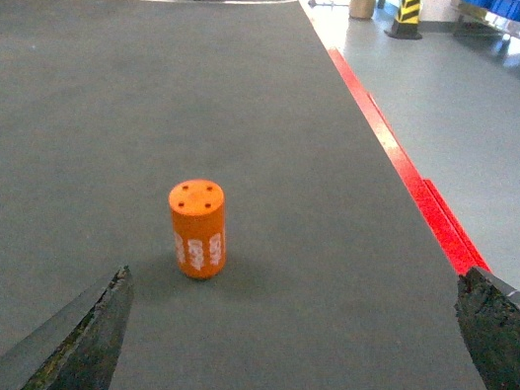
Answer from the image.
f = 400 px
(1) Planning a pinch grasp on the orange cap: how wide is it? (Unit: cm) Reply in plain English.
Solution: The true width of the orange cap is 4.2 cm.
(2) Determine the length of the orange cap. (Unit: cm) Reply in plain English.
Solution: The actual length of the orange cap is close to 8.7 cm.
(3) How far back from the lens is the orange cap? (Unit: cm) Reply in plain English.
Solution: From where the picture was taken, the orange cap is about 30.9 cm away.
